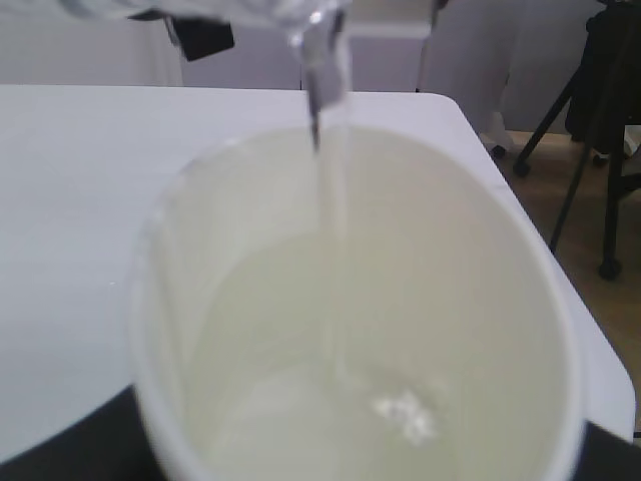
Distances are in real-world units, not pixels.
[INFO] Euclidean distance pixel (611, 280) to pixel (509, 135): 880 mm
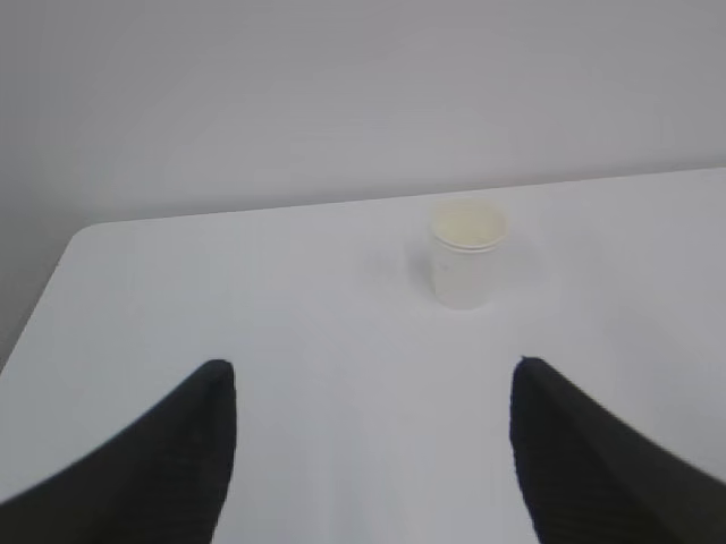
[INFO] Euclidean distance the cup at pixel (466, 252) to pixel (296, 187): 277 mm
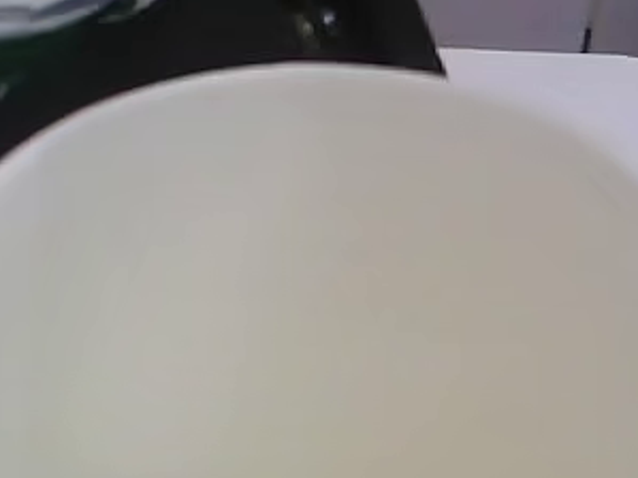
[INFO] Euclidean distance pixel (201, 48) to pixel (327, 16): 19 mm
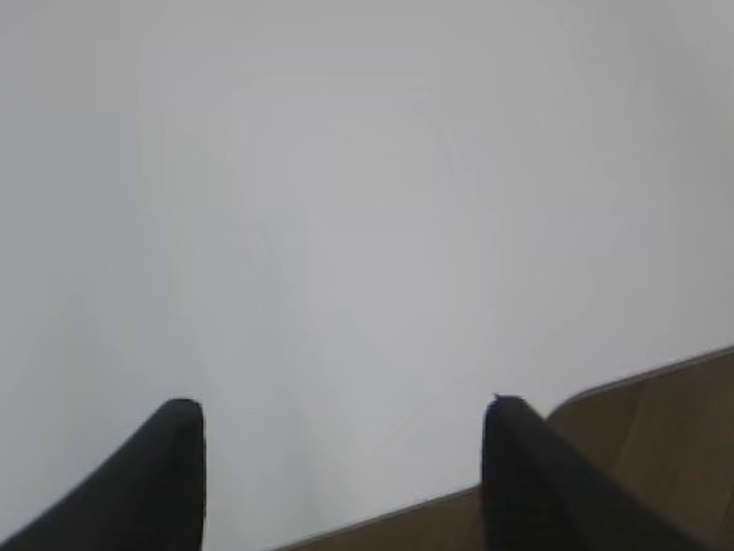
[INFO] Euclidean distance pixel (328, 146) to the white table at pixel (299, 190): 30 mm
